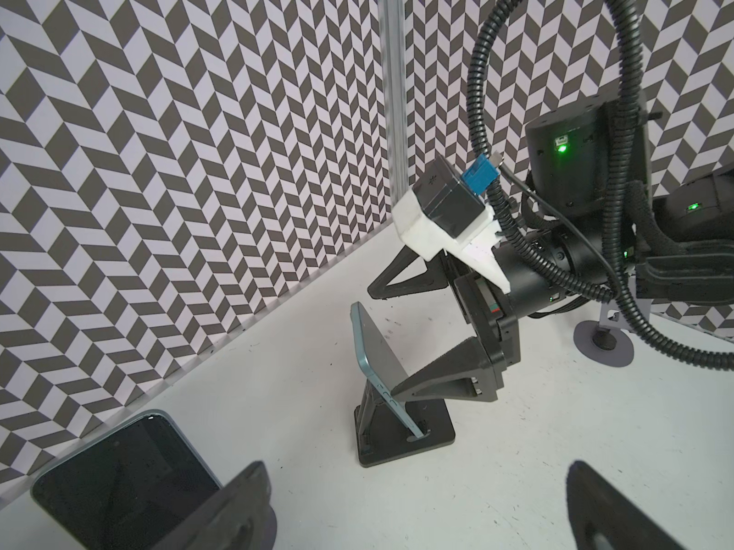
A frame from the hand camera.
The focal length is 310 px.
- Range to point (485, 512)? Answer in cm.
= 28.5
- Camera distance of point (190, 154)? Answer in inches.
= 16.8
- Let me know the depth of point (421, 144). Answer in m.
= 0.666
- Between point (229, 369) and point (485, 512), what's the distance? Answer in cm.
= 37.3
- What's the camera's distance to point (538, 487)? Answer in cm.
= 29.2
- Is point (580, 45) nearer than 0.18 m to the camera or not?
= No
